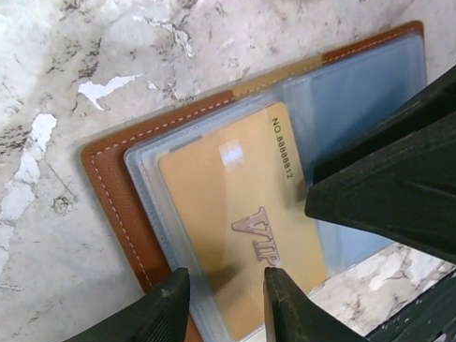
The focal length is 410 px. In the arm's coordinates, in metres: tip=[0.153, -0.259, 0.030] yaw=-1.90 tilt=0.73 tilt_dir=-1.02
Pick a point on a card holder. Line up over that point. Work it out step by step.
Card holder: at (103, 152)
Going straight down, the gripper lands at: (212, 263)
Gap right in the image ≈ -0.035 m
Gap up in the image ≈ 0.046 m
Image right, in the arm's axes = (cos(yaw), sin(yaw)) = (cos(-1.90), sin(-1.90)) = (-0.323, -0.946)
Image up, in the arm's axes = (-sin(yaw), cos(yaw)) = (0.946, -0.323)
Move = gap right * image right + gap up * image up = -0.035 * (-0.323, -0.946) + 0.046 * (0.946, -0.323) = (0.055, 0.018) m
New position = tip + move = (0.153, -0.259) + (0.055, 0.018) = (0.208, -0.241) m
Length of the move = sqrt(0.055^2 + 0.018^2) = 0.058 m
Lined up before moving (within 0.02 m)? 0.058 >= 0.02, so no
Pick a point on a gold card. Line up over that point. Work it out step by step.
Gold card: at (232, 175)
Going straight down, the gripper lands at: (212, 263)
Gap right in the image ≈ 0.009 m
Gap up in the image ≈ 0.035 m
Image right, in the arm's axes = (cos(yaw), sin(yaw)) = (cos(-1.90), sin(-1.90)) = (-0.323, -0.946)
Image up, in the arm's axes = (-sin(yaw), cos(yaw)) = (0.946, -0.323)
Move = gap right * image right + gap up * image up = 0.009 * (-0.323, -0.946) + 0.035 * (0.946, -0.323) = (0.030, -0.020) m
New position = tip + move = (0.153, -0.259) + (0.030, -0.020) = (0.183, -0.279) m
Length of the move = sqrt(0.030^2 + (-0.020)^2) = 0.036 m
Lined up before moving (within 0.02 m)? 0.036 >= 0.02, so no
